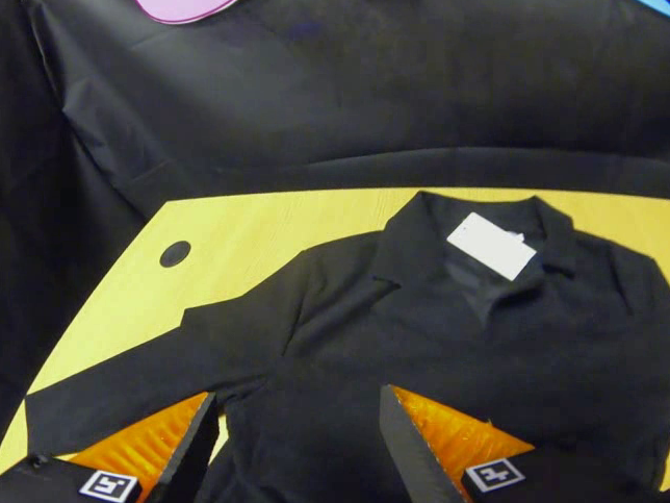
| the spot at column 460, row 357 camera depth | 9.4 inches |
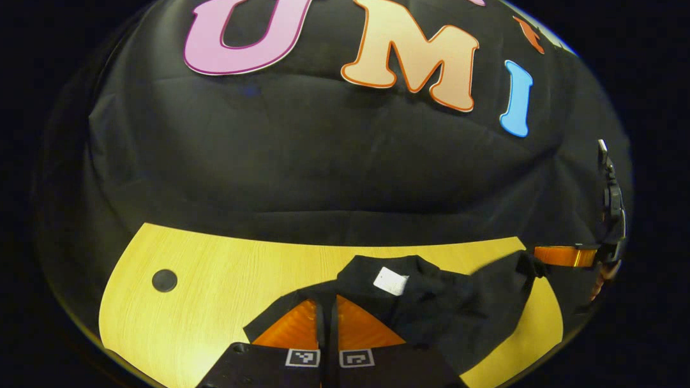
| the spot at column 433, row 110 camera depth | 15.2 inches |
